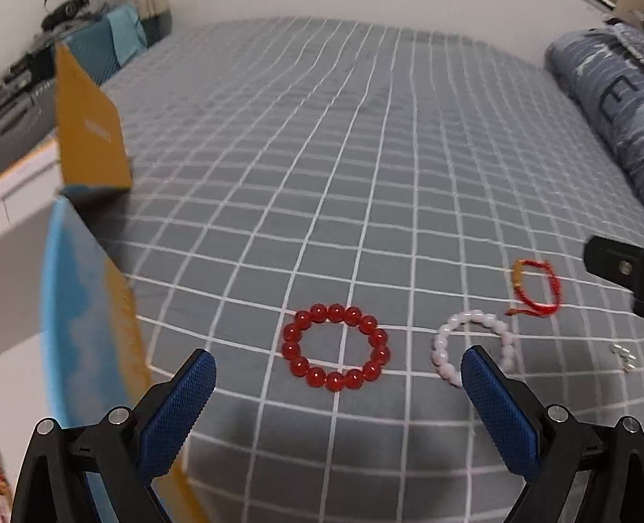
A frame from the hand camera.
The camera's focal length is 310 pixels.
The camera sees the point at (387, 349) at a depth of 20.8 centimeters.
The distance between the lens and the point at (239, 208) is 30.9 centimeters.
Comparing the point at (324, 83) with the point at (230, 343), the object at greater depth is the point at (324, 83).
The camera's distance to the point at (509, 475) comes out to 14.9 centimeters.
